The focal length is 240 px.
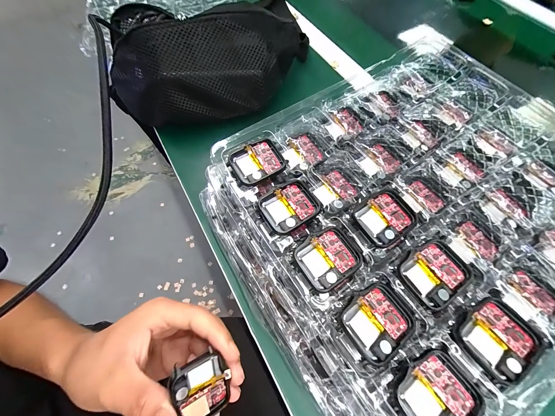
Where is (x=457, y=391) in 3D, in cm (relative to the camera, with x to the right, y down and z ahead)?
(10.4, 10.6, 13.8)

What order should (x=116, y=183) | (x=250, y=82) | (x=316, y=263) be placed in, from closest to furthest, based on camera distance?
1. (x=316, y=263)
2. (x=250, y=82)
3. (x=116, y=183)

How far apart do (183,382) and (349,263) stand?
5.37 inches

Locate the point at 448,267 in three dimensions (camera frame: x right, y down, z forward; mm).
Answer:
(122, 43, 169)

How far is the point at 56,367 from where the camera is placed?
191 millimetres

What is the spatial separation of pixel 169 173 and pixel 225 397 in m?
1.085

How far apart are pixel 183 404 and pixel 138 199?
1078 millimetres

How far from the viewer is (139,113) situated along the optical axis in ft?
1.075

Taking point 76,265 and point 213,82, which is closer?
point 213,82

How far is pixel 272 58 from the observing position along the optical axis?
306 mm

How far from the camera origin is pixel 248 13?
0.299 m

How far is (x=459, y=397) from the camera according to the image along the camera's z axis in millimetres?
137

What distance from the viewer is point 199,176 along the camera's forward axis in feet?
1.127

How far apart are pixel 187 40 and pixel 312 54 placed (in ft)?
0.742

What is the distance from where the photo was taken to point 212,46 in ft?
0.924

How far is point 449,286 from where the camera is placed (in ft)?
0.544

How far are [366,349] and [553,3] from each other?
0.815 metres

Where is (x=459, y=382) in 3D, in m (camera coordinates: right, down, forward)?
(0.107, 0.103, 0.140)

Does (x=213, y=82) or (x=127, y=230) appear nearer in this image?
(x=213, y=82)

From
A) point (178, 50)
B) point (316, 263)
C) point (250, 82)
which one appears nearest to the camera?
point (316, 263)

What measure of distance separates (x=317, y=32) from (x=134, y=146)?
1056 millimetres

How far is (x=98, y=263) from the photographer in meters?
0.953

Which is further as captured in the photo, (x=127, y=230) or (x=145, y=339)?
(x=127, y=230)
